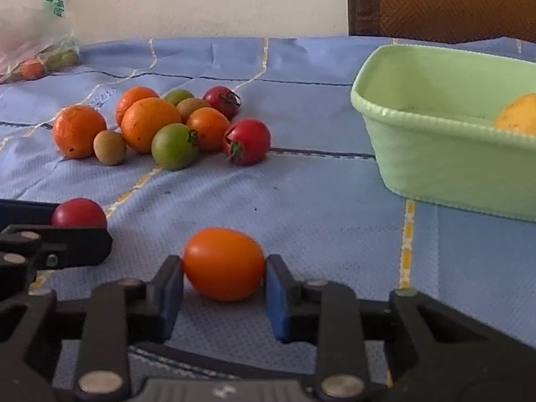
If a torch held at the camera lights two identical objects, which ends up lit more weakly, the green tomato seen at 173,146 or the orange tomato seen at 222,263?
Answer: the green tomato
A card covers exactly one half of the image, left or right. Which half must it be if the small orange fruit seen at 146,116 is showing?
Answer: right
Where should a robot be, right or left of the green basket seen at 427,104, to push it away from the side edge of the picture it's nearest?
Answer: right
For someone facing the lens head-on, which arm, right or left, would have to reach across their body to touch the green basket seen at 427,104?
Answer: right
